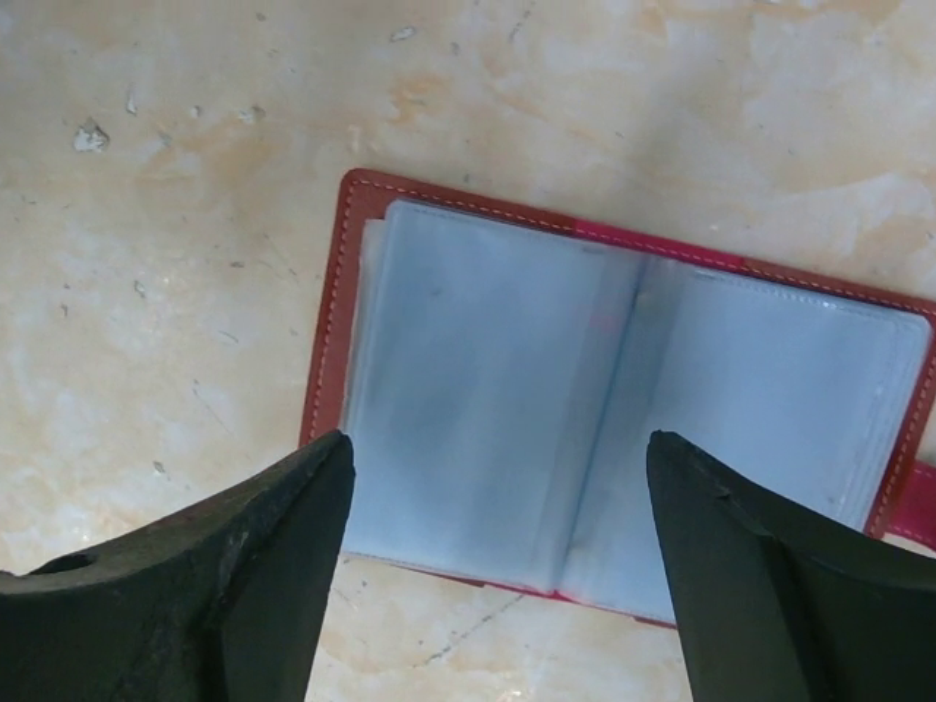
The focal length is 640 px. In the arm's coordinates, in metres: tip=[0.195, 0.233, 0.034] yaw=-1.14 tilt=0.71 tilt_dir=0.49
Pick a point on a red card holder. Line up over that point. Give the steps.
Red card holder: at (935, 508)
Spot straight below the gripper: (507, 421)
Error right in the picture ≈ 0.114 m
Error up in the picture ≈ -0.022 m
Picture right, in the arm's axes = (cos(yaw), sin(yaw)) = (cos(-1.14), sin(-1.14)) = (0.418, -0.909)
Picture up, in the arm's axes = (-sin(yaw), cos(yaw)) = (0.909, 0.418)
Move = error right · picture right + error up · picture up = 0.114 · (0.418, -0.909) + (-0.022) · (0.909, 0.418) = (0.028, -0.113) m
Target = tip + move = (0.195, 0.233) + (0.028, -0.113) = (0.223, 0.120) m
Length of the move = √(0.028² + (-0.113)²) = 0.116 m
Lined up before the move (within 0.02 m)? 0.116 ≥ 0.02, so no
